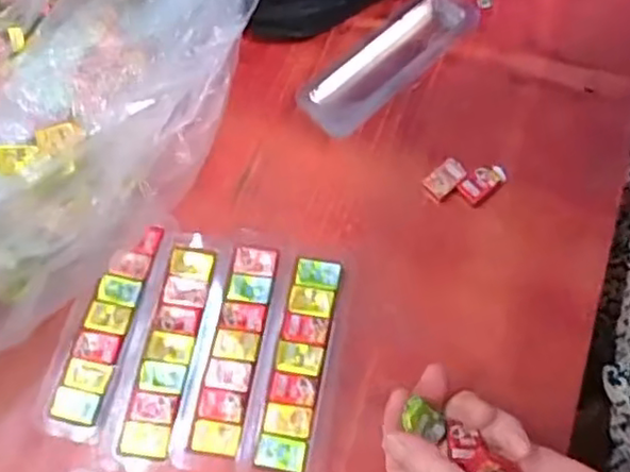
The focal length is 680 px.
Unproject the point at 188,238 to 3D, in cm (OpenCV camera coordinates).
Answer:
(-7.8, 0.1, 43.0)

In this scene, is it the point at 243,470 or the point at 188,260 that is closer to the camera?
the point at 243,470

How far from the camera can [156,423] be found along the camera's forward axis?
394mm

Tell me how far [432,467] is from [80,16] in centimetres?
32.9

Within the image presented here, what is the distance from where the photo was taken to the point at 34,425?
405 millimetres

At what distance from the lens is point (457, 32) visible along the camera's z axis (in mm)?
467

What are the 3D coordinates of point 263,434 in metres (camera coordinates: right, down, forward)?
(-0.028, 0.109, 0.385)

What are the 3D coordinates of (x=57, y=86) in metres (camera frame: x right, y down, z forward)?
(-0.161, -0.094, 0.434)

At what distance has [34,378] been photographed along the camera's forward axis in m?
0.414

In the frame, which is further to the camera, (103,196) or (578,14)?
(578,14)

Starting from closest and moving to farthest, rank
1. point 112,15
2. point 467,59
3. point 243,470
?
point 243,470 < point 112,15 < point 467,59

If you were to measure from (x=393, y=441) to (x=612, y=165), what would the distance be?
0.732 ft

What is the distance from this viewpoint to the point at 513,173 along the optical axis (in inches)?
17.04

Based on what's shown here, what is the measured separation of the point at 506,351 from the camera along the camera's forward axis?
0.394 meters

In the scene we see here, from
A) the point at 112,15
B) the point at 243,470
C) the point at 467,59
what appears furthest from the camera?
the point at 467,59

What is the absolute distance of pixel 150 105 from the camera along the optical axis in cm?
39.3

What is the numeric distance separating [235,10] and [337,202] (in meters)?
0.133

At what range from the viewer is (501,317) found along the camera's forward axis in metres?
0.401

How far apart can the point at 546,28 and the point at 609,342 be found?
22.0 cm

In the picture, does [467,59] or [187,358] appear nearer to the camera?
[187,358]

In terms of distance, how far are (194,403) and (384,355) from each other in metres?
0.111

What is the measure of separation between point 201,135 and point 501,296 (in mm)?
206

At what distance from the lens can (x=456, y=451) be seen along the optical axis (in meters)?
0.339
